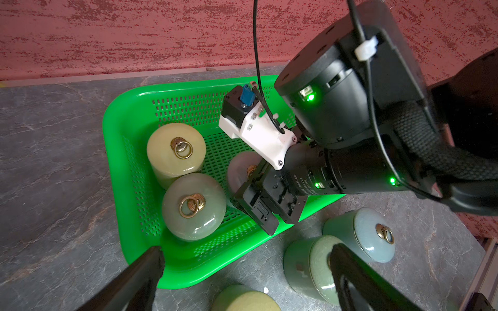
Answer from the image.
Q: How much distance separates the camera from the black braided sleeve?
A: 4.1 inches
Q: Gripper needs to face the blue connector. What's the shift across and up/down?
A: left by 0.0 inches, then up by 2.3 inches
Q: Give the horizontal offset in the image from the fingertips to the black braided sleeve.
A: right by 4.1 inches
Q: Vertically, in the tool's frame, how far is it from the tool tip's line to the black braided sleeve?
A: up by 1.8 inches
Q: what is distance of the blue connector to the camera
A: 7.1 inches
